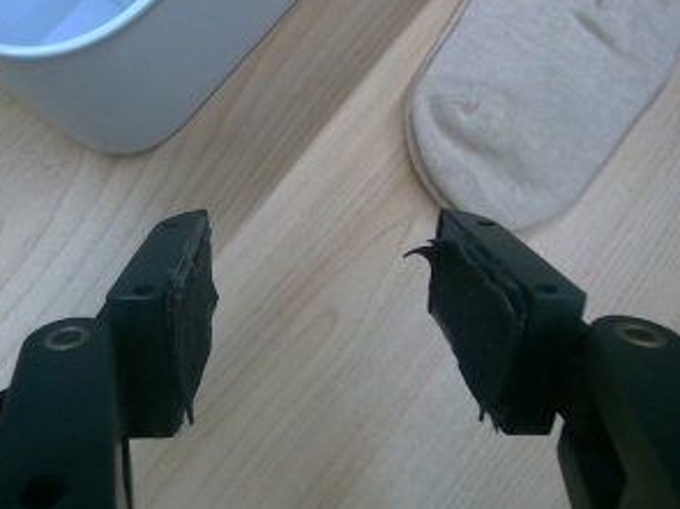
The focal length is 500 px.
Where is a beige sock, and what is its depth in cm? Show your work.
Pixel: (547, 67)
Edges: (452, 20), (629, 124)
Size in pixels = √((629 - 452)² + (124 - 20)²) = 205 px
True size ≈ 8.6 cm
Depth = focal length × true size / size in pixels = 500 × 8.6 / 205 = 21.0 cm
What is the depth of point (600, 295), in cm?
19.3
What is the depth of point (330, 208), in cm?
19.9
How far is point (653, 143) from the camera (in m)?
0.206
